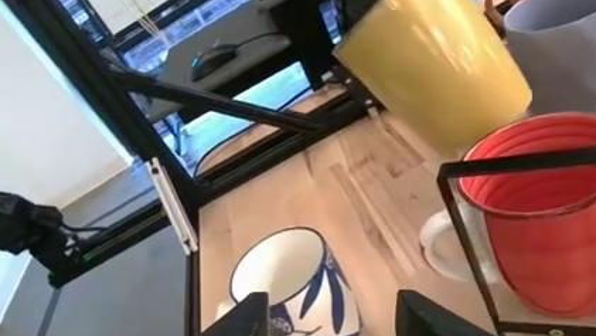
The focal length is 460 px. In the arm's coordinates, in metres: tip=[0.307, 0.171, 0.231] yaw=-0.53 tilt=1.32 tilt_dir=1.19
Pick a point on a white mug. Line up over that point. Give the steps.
White mug: pixel (298, 309)
Spot straight below the gripper: below the picture
Error right in the picture: about -0.085 m
Error up in the picture: about 0.154 m
Picture right, in the arm's axes = (cos(yaw), sin(yaw)) = (cos(-0.53), sin(-0.53)) = (0.863, -0.506)
Picture up, in the arm's axes = (-sin(yaw), cos(yaw)) = (0.506, 0.863)
Move = error right * picture right + error up * picture up = -0.085 * (0.863, -0.506) + 0.154 * (0.506, 0.863) = (0.005, 0.176) m
New position = tip + move = (0.307, 0.171) + (0.005, 0.176) = (0.312, 0.347) m
Length of the move = sqrt(0.005^2 + 0.176^2) = 0.176 m
Lined up before the move (within 0.02 m)? 0.176 >= 0.02, so no
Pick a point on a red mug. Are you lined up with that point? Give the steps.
Red mug: pixel (552, 217)
Spot straight below the gripper: below the picture
Error right in the picture: about 0.077 m
Error up in the picture: about 0.102 m
Picture right, in the arm's axes = (cos(yaw), sin(yaw)) = (cos(-0.53), sin(-0.53)) = (0.863, -0.506)
Picture up, in the arm's axes = (-sin(yaw), cos(yaw)) = (0.506, 0.863)
Move = error right * picture right + error up * picture up = 0.077 * (0.863, -0.506) + 0.102 * (0.506, 0.863) = (0.118, 0.049) m
New position = tip + move = (0.307, 0.171) + (0.118, 0.049) = (0.425, 0.220) m
Length of the move = sqrt(0.118^2 + 0.049^2) = 0.128 m
Lined up (within 0.02 m)? 0.128 >= 0.02, so no
